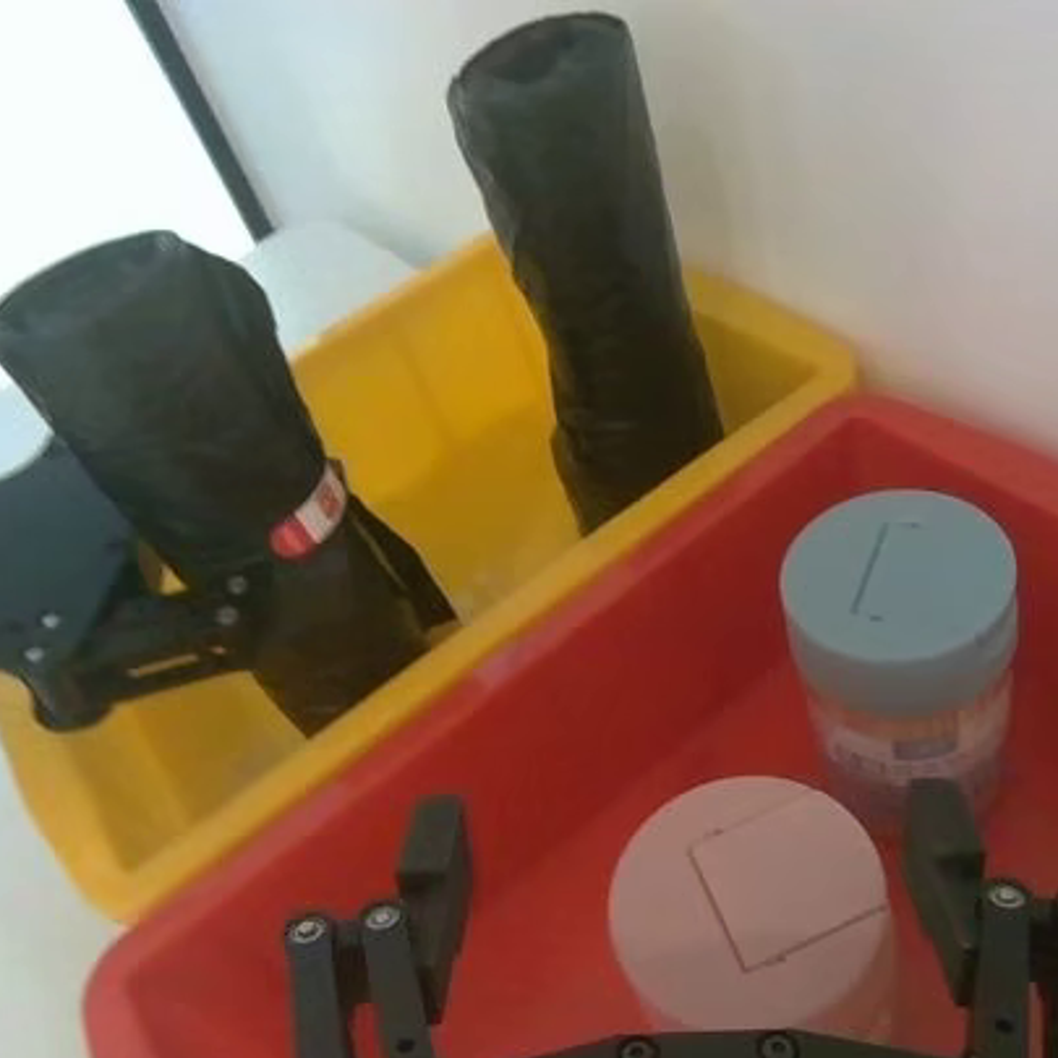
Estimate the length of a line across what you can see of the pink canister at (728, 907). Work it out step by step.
Real size: about 4.9 cm
Endpoints: (609, 907), (889, 907)
Apparent size = 889 - 609 = 280 px
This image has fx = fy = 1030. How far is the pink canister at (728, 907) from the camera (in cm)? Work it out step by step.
Depth = focal length * real size / apparent size = 1030 * 4.9 / 280 = 18.0 cm
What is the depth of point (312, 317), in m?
0.539
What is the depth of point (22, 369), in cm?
20.6
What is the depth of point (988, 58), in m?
0.213
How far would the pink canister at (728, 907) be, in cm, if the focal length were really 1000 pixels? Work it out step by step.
Depth = focal length * real size / apparent size = 1000 * 4.9 / 280 = 17.5 cm
